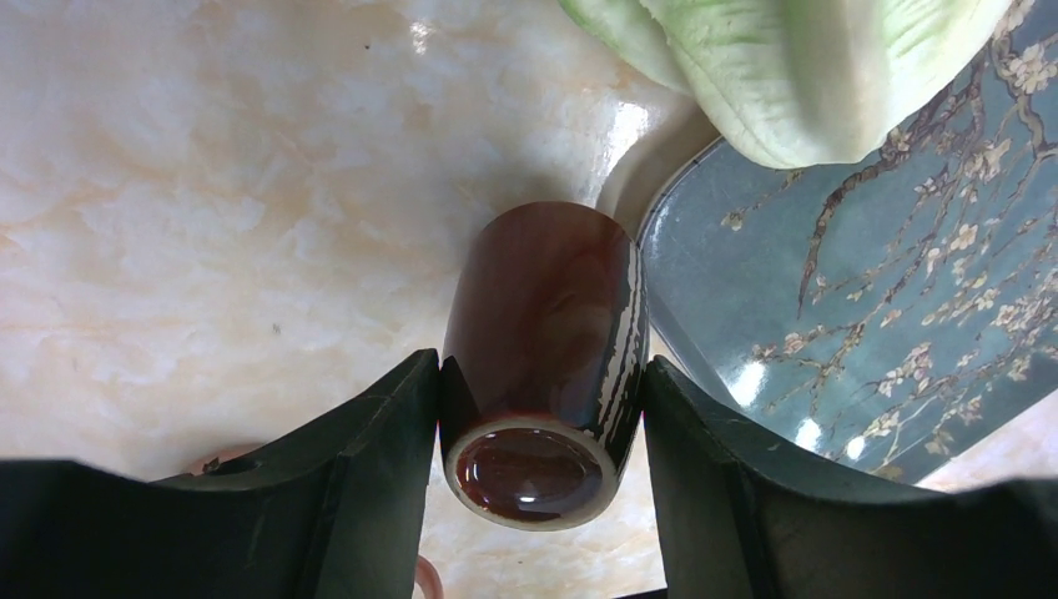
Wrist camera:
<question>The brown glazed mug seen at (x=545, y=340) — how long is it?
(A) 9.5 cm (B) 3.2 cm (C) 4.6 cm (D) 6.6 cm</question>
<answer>A</answer>
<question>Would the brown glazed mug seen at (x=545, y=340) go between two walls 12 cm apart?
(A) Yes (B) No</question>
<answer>A</answer>
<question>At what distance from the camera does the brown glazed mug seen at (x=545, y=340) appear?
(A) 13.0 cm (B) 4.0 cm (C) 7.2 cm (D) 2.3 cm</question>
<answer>A</answer>
